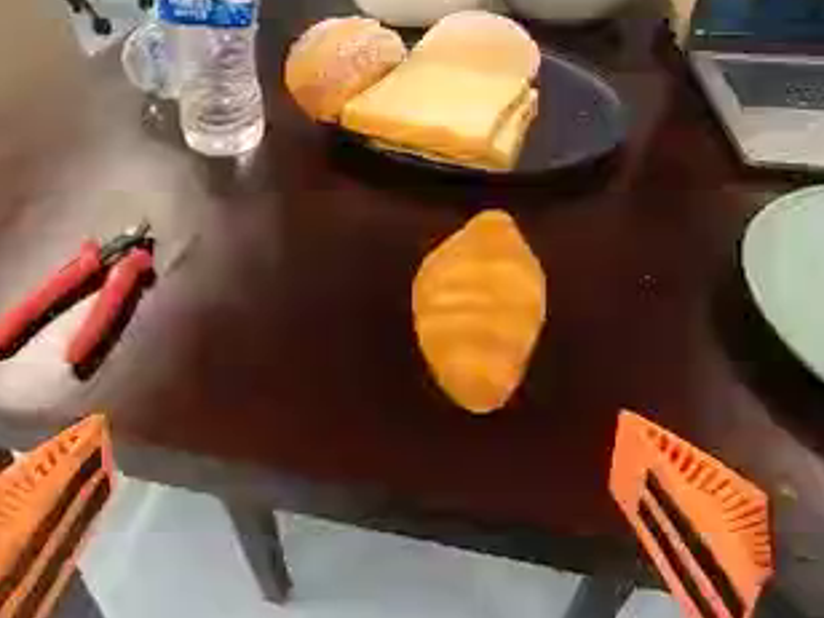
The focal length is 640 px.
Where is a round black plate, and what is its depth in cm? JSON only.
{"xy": [579, 129], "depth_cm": 49.5}
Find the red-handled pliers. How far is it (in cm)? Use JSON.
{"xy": [127, 255], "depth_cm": 37.9}
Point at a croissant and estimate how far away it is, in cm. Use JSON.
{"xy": [482, 276], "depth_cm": 30.4}
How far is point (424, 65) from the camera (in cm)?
50.9
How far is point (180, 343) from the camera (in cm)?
32.9
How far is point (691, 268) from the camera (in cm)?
37.5
